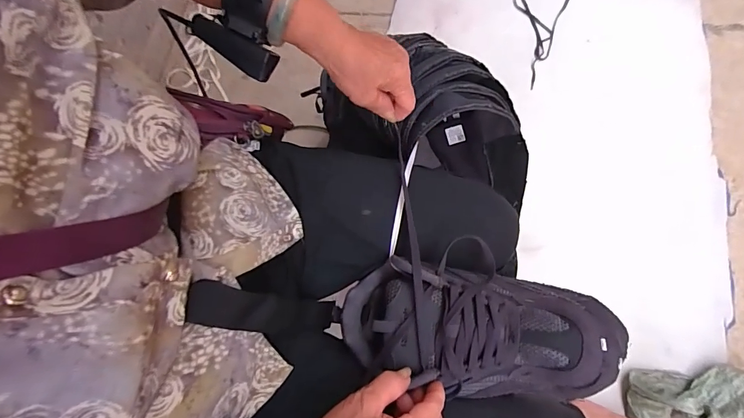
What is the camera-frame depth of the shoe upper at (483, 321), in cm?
39.4
